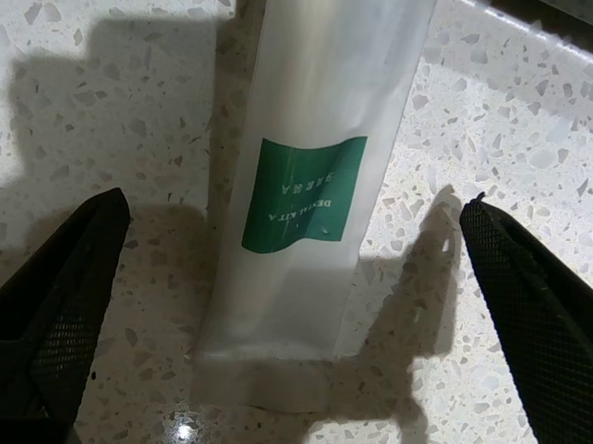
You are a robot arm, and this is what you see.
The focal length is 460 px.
Input: I'd like the distance from the camera to the surface at (460,84).
Output: 135 mm
Input: Can you measure the surface at (146,124) to the surface at (499,101)?
Output: 101 mm
Input: Tell me the distance from the viewpoint to the surface at (138,235).
Output: 126 mm
Input: Find the depth of the surface at (98,428).
Output: 132 mm
Input: what depth is the surface at (499,101) at
Output: 138 mm
Input: Say the depth of the surface at (554,67).
Output: 139 mm
